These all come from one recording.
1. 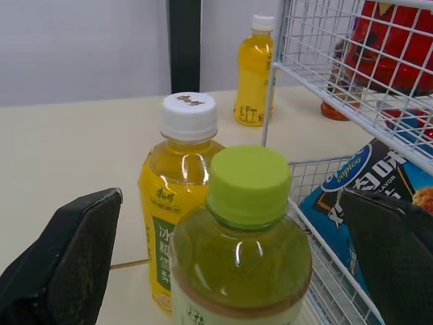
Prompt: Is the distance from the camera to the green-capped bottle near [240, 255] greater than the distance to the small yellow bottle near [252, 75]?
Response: No.

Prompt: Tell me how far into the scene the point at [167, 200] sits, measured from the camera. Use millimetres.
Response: 168mm.

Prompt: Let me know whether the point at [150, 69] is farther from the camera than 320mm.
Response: Yes.

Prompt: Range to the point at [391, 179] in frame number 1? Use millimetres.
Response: 215mm.

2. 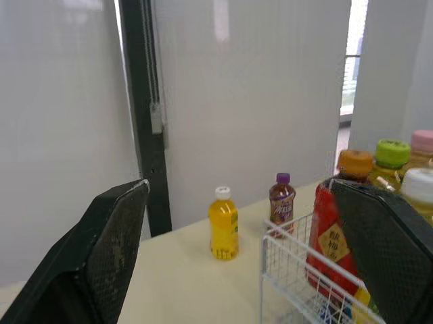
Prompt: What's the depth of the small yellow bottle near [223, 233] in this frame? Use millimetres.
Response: 523mm.

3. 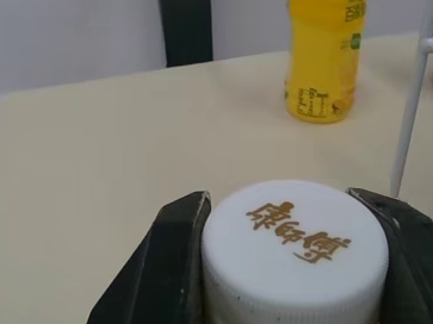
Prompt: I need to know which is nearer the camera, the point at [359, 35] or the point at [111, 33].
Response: The point at [359, 35].

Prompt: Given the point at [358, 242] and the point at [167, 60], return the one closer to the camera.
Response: The point at [358, 242].

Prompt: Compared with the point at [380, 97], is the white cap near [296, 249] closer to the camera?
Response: Yes.

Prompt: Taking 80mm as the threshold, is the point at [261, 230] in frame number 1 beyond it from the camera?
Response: Yes.

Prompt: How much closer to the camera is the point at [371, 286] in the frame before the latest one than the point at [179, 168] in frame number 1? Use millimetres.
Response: 90mm.

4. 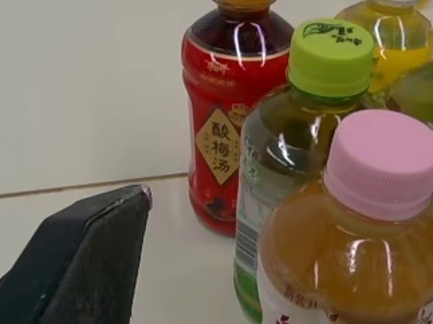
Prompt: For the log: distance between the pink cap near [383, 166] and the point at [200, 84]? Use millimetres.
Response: 138mm.

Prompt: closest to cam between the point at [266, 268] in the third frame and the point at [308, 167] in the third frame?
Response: The point at [266, 268] in the third frame.

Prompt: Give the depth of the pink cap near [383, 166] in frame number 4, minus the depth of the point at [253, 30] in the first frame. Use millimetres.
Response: -318mm.

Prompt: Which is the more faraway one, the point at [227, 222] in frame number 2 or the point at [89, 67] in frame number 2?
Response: The point at [89, 67] in frame number 2.

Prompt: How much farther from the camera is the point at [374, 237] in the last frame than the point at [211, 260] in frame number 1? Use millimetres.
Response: 26mm.

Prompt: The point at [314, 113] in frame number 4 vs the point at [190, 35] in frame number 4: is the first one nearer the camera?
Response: Yes.

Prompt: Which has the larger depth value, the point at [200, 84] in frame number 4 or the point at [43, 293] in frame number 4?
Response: The point at [200, 84] in frame number 4.

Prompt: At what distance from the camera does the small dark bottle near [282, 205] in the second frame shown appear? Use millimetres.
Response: 580mm.

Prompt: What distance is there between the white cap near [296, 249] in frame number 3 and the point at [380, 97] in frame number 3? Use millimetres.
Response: 399mm.

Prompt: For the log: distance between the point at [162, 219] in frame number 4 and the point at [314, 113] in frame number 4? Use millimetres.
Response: 162mm.

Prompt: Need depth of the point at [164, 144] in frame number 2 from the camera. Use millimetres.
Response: 751mm.

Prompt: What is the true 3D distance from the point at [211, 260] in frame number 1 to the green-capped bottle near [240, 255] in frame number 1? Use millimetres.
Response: 11mm.

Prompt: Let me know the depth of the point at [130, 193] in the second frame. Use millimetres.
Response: 83mm.

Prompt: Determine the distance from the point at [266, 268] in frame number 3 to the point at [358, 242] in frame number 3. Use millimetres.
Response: 16mm.

